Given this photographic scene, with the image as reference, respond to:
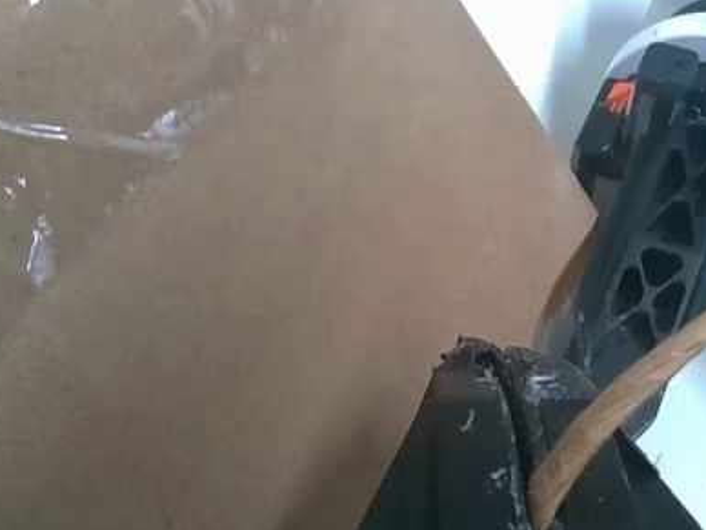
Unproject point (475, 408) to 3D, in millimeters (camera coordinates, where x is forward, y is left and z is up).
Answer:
(72, -12, -15)

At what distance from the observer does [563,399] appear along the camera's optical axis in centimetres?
7.1

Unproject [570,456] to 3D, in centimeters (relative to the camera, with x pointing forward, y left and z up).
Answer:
(6.2, -2.0, -1.7)

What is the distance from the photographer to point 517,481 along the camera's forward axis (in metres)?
0.062

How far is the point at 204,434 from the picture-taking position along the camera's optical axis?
0.100m

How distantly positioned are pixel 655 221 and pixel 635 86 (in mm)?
37

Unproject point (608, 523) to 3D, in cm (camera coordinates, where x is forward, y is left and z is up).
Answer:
(5.9, -2.2, -2.2)

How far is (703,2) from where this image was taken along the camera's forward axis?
0.180m

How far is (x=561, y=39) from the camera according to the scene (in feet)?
0.898

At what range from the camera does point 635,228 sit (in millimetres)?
142

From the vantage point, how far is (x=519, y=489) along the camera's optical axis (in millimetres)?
61

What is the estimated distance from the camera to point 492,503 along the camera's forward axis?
60 mm

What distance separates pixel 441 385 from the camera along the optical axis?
79 mm
